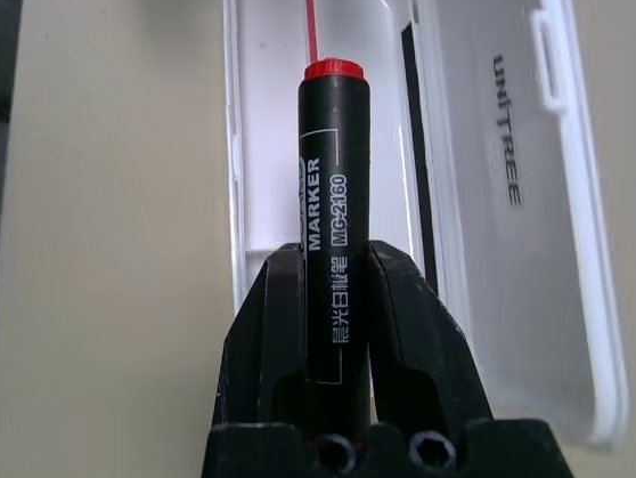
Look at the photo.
What distance separates the spot at pixel [179, 241] from the camera, in inches?
Answer:
7.3 inches.
From this vantage point, how far off is the spot at pixel [390, 432], in inches?
Answer:
2.5 inches.
Work out which of the spot at pixel [562, 67] and the spot at pixel [498, 151] is closer to the camera.
Answer:
The spot at pixel [562, 67].
From the viewpoint of this shot, is the spot at pixel [231, 358] under 7.7 inches away? Return a boolean.
Answer:
True
